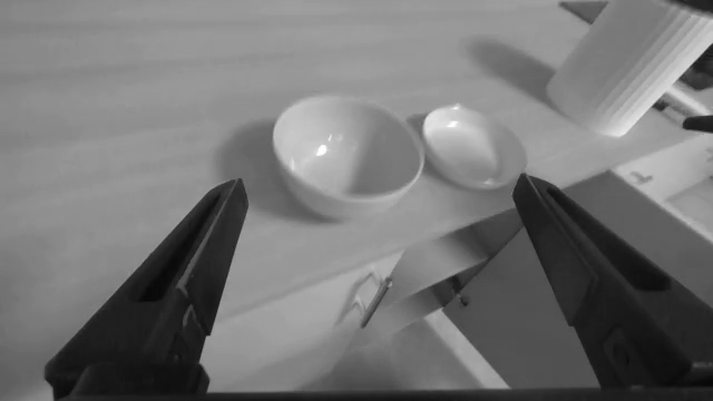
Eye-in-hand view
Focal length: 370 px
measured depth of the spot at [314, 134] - 15.7 in
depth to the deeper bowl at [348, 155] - 16.3 in
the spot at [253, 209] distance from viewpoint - 14.3 in
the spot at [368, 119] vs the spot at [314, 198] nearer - the spot at [314, 198]
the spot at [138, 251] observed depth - 12.2 in
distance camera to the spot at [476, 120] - 20.4 in
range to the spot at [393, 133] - 15.7 in
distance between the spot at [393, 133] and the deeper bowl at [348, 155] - 2.3 in
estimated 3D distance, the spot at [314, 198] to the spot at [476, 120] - 12.0 in
